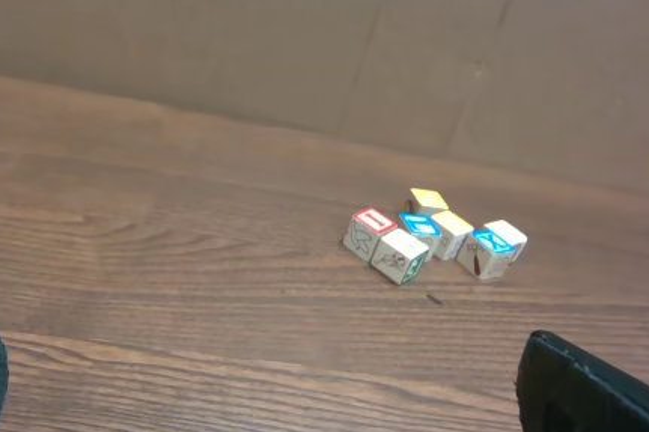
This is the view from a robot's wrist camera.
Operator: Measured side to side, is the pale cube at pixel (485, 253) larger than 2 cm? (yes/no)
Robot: Yes.
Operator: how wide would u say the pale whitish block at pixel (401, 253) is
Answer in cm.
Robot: 3.8 cm.
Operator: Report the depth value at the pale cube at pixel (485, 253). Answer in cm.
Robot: 41.9 cm.
